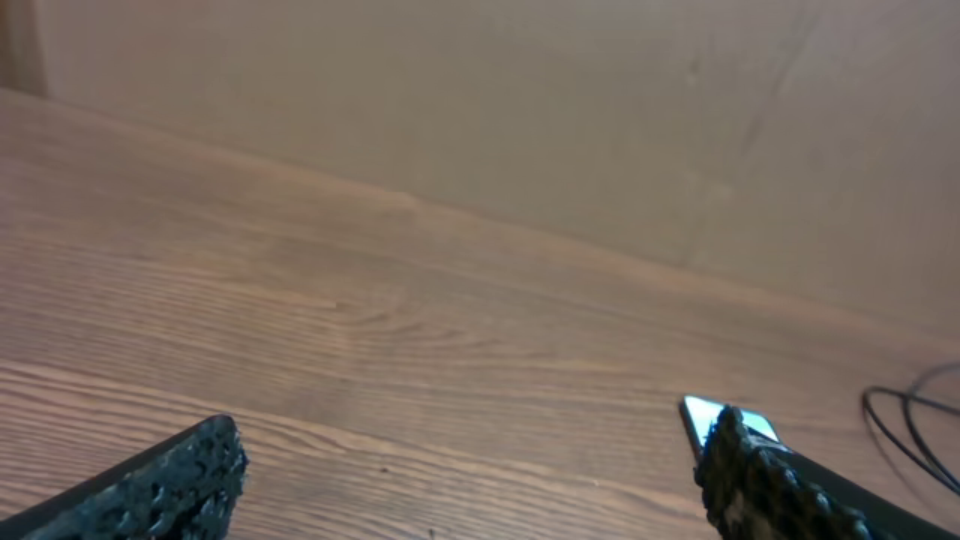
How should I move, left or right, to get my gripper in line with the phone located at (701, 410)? right
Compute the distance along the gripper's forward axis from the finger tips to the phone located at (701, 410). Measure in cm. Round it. 23
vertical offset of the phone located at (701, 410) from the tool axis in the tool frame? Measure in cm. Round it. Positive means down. 20
